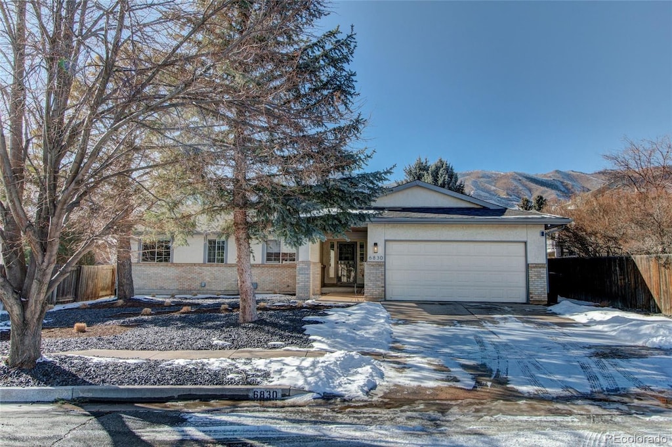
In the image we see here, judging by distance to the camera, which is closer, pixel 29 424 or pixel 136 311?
pixel 29 424

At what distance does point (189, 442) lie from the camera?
364cm

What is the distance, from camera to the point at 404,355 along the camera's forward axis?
6.73 meters

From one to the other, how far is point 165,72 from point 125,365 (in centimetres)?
456

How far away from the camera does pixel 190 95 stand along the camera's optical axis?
242 inches

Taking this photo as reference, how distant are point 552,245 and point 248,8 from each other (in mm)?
20022

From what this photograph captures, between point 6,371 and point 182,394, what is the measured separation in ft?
8.76

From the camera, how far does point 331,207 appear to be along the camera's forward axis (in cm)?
873

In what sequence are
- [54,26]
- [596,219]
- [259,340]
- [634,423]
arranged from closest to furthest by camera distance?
[634,423] < [54,26] < [259,340] < [596,219]

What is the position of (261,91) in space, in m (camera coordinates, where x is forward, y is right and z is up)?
(6.63, -1.26, 2.24)

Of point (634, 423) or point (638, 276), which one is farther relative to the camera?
point (638, 276)

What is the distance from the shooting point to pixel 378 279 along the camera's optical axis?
13641 mm

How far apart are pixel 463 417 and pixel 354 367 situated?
6.45ft

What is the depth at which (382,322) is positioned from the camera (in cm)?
916

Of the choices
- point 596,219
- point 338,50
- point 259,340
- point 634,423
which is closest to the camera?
point 634,423

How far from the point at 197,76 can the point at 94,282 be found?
13612 mm

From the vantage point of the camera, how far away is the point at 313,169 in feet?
24.7

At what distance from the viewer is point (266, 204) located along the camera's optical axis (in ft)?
26.7

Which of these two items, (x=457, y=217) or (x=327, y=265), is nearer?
(x=457, y=217)

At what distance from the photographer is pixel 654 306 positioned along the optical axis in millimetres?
11047

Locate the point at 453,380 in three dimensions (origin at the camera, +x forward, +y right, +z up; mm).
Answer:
(5402, 1623, -2165)

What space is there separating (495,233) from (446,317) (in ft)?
14.9

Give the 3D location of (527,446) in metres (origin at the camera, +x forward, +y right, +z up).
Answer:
(3.49, 1.71, -1.99)
